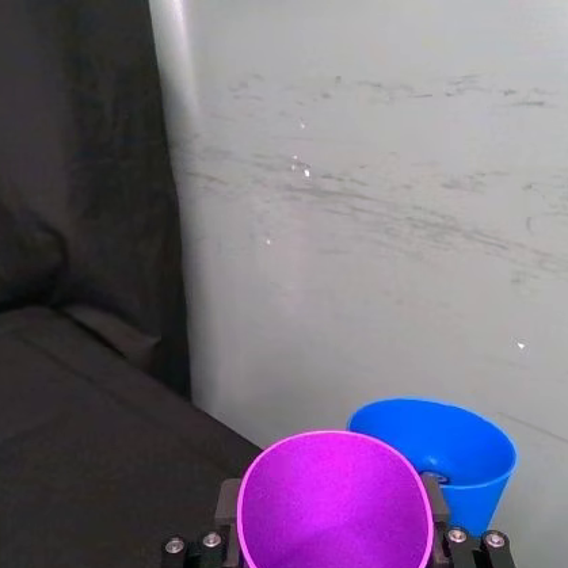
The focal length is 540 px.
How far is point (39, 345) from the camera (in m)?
0.666
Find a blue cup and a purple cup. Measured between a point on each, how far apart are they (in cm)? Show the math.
Blue cup: at (446, 439), depth ~ 27.1 cm
Purple cup: at (328, 494), depth ~ 16.4 cm
Difference in the image plane ~ 6.8 cm
Depth difference = 27.1 - 16.4 = 10.7 cm
Total distance = sqrt(difference in the image plane**2 + depth difference**2) = sqrt(6.8**2 + 10.7**2) = 12.7 cm
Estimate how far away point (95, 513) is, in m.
0.413
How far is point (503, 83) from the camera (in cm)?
48.2
